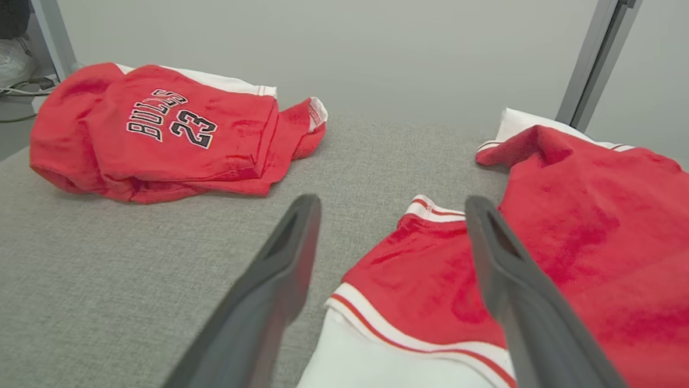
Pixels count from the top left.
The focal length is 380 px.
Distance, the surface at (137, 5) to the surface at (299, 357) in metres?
0.805 m
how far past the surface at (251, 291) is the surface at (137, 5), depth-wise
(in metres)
0.690 m
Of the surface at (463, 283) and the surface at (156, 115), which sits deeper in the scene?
the surface at (156, 115)
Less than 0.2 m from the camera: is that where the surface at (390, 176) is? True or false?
false
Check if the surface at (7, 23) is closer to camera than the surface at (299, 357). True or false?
false
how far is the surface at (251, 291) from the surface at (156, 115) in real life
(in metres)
0.299 m
